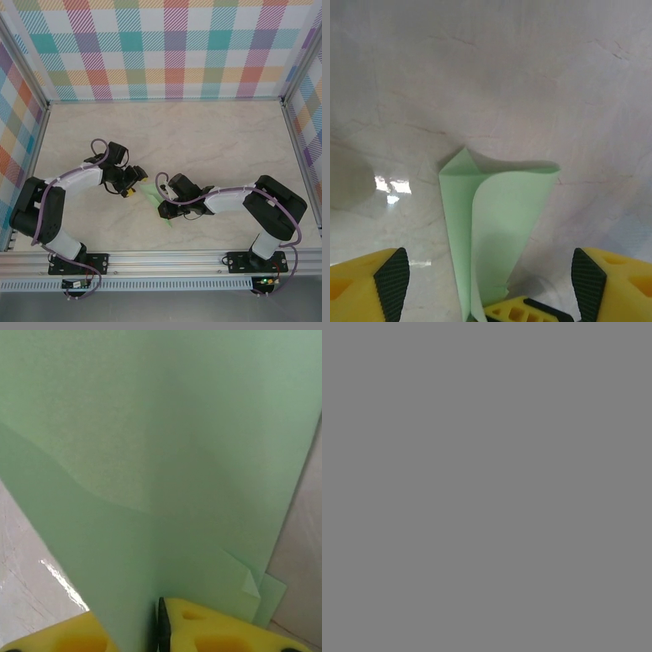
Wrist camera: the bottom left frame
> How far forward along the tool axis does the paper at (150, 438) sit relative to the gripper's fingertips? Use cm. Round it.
2 centimeters forward.
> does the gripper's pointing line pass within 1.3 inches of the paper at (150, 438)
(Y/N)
N
